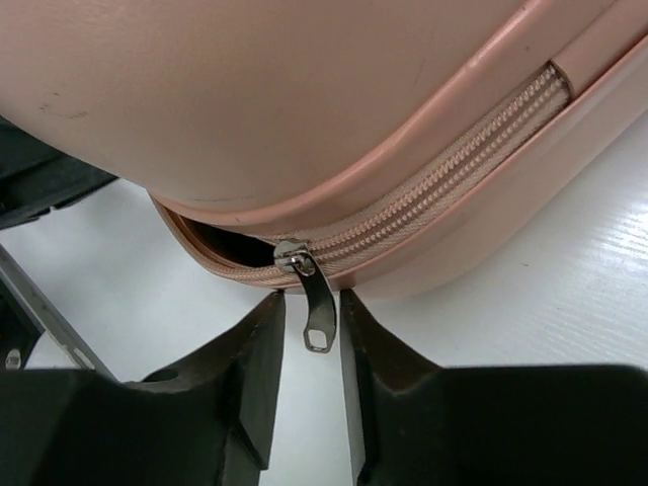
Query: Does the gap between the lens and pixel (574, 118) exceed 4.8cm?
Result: yes
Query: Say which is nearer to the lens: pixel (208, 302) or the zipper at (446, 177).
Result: The zipper at (446, 177) is closer to the camera.
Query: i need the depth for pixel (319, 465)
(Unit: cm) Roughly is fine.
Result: 23cm or so.
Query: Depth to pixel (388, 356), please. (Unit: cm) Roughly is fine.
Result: That's 8cm.
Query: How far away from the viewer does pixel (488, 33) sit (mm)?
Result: I'd estimate 94mm.
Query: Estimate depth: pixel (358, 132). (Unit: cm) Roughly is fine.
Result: Somewhere near 11cm.
